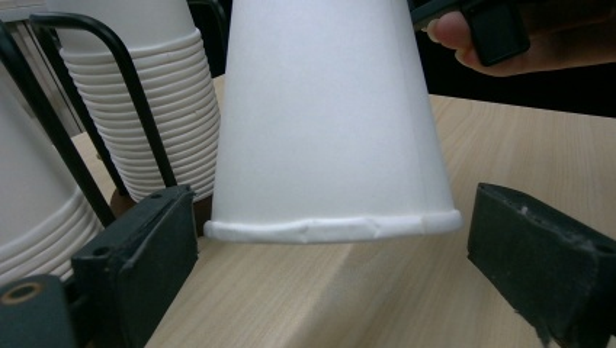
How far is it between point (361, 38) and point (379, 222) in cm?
4.9

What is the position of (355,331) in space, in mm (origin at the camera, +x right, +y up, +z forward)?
(21, -72, 143)

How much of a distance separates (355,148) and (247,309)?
0.375 ft

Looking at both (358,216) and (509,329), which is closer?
(358,216)

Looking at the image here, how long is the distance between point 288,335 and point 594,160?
261 mm

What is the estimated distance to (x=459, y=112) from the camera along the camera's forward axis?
32.3 cm

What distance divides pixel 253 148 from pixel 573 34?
14.9 cm

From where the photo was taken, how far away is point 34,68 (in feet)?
4.024

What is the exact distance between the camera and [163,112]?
17.4 cm

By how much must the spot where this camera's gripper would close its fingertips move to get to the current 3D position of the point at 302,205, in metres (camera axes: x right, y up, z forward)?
(-0.011, 0.000, -0.035)

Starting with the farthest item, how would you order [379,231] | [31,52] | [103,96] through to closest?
[31,52]
[103,96]
[379,231]

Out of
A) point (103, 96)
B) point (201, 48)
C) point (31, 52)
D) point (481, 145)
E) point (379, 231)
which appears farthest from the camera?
point (31, 52)

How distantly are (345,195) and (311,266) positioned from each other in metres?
0.109

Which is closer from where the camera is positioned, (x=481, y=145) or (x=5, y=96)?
(x=5, y=96)

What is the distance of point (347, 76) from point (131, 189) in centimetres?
18.1

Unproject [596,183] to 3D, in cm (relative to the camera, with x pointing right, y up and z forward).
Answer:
(19.9, -0.6, 21.6)

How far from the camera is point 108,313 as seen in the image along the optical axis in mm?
60

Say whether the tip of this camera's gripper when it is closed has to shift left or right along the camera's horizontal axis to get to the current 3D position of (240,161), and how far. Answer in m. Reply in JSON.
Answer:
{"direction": "left", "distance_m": 0.027}

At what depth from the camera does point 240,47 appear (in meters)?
0.080

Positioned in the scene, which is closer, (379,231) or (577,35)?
(379,231)

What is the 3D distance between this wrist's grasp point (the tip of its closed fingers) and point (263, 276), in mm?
83

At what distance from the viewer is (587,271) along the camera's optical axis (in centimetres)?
5.6

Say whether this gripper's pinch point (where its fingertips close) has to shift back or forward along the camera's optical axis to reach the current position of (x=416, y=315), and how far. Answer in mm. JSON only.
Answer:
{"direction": "forward", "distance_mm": 34}

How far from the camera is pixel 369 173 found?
7.8cm

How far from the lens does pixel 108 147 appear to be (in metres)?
0.195

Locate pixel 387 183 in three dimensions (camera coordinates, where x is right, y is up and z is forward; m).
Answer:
(0.019, -0.002, 0.077)

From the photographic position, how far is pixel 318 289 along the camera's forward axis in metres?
0.163
